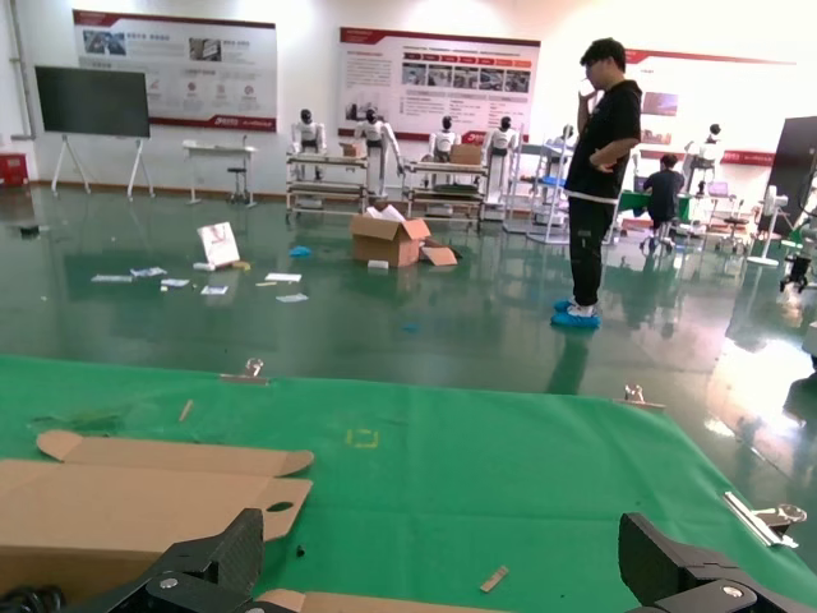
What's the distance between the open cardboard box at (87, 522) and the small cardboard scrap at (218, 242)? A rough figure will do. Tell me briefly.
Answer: About 3.82 meters, straight-line.
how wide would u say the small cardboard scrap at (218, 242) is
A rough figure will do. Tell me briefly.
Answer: Probably around 0.25 meters.
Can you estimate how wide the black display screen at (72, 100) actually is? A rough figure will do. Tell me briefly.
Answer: Around 0.81 meters, I'd say.
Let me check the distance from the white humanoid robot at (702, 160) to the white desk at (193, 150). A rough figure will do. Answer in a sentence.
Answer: It comes to 6.77 meters.
